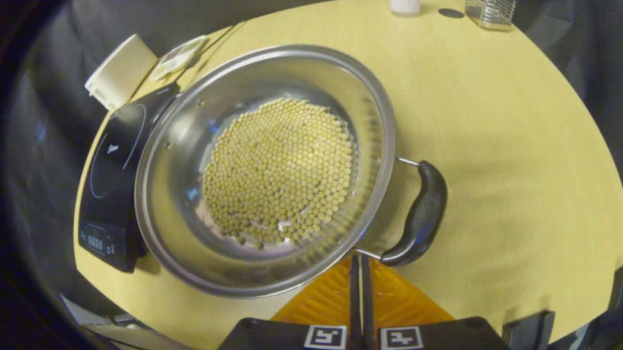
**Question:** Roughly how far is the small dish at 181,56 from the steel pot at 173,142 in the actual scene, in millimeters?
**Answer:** roughly 412 millimeters

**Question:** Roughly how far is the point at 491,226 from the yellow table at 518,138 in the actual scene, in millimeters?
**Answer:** roughly 124 millimeters

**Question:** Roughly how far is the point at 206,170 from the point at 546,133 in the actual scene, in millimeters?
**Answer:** roughly 427 millimeters

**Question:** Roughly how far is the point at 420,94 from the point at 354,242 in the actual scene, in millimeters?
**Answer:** roughly 219 millimeters

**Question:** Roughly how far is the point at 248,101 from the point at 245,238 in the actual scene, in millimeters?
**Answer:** roughly 190 millimeters

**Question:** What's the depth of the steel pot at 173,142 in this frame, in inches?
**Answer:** roughly 10.5 inches

